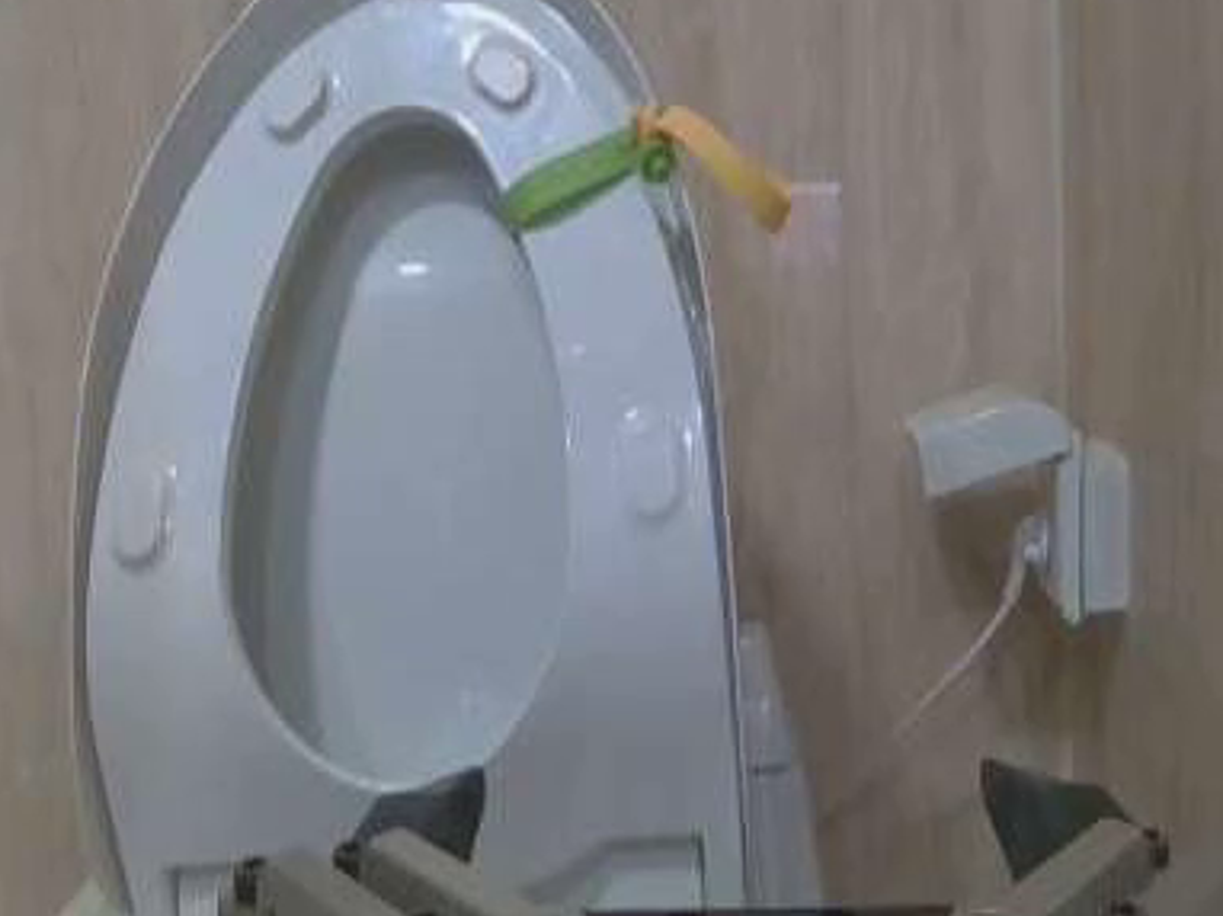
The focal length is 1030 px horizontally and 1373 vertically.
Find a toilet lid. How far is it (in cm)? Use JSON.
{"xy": [401, 536], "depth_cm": 64.8}
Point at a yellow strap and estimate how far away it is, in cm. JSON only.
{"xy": [763, 193], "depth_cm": 57.9}
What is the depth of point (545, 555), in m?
0.643
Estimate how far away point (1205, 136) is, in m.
0.633
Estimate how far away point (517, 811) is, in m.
0.582
